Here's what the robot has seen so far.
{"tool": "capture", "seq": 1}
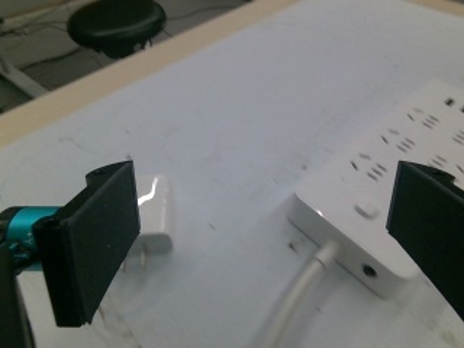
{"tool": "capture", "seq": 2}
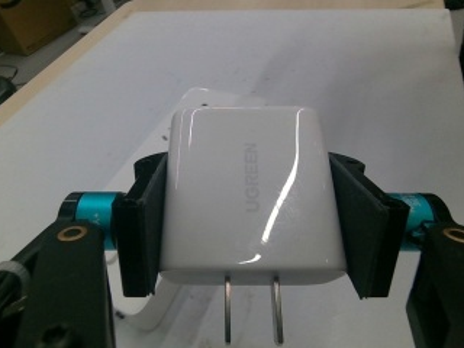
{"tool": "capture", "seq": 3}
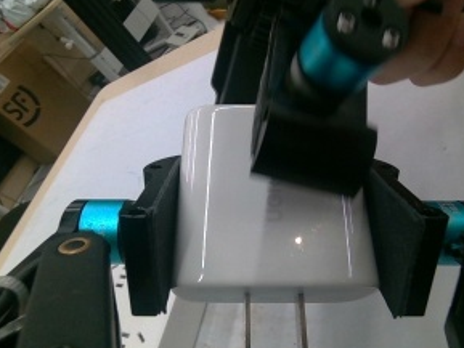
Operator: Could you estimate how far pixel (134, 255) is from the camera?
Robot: around 7.8 cm
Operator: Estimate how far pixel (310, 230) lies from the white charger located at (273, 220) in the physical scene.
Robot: around 1.0 cm
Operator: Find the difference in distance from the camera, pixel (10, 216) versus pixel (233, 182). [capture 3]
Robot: around 104.9 cm
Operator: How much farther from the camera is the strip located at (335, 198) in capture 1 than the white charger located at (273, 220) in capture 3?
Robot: 11.5 cm
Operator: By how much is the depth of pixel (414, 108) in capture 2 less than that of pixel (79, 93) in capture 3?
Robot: 241.5 cm
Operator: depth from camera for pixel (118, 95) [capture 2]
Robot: around 39.2 cm
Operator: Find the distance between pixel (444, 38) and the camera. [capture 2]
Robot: around 38.5 cm
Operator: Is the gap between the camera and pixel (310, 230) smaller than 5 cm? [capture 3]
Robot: no
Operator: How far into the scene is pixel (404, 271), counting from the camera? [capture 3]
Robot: around 7.9 cm
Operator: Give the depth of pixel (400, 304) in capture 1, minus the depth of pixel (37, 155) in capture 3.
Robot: -237.3 cm
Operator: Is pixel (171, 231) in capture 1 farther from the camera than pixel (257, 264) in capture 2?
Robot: yes
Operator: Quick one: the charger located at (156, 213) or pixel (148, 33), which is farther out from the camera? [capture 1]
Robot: pixel (148, 33)
